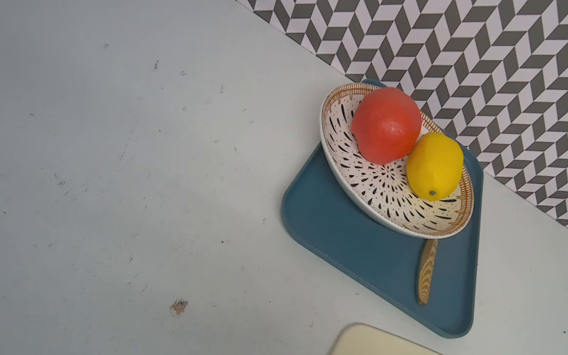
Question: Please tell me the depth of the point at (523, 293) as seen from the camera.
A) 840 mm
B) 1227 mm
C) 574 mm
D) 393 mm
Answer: D

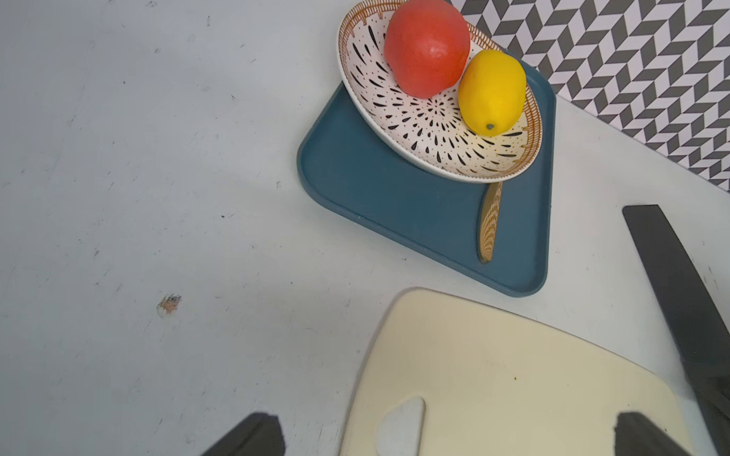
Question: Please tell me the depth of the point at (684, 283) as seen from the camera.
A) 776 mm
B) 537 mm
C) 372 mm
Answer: C

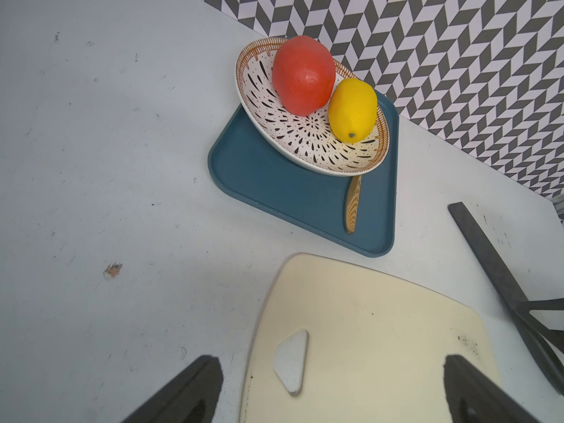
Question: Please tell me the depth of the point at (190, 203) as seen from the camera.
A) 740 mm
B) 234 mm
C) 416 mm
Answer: B

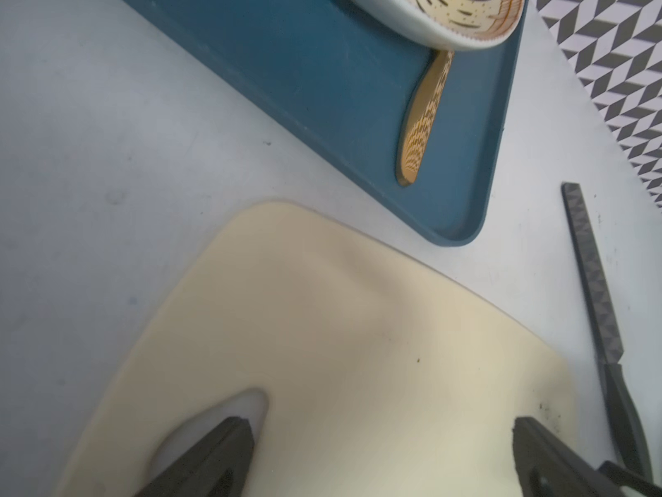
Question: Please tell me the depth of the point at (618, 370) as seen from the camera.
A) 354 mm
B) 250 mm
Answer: B

